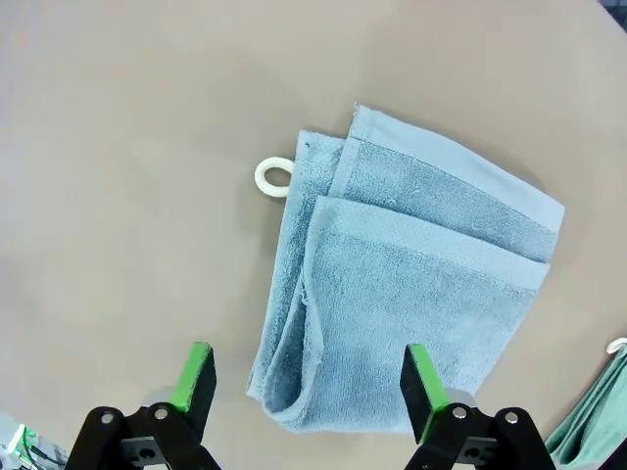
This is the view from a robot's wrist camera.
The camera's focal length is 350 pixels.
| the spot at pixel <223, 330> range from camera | 23 cm |
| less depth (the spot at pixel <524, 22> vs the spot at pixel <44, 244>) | The spot at pixel <524, 22> |
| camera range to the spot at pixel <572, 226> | 21 cm |
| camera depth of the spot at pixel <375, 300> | 20 cm |
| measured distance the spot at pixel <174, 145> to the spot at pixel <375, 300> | 15 cm |
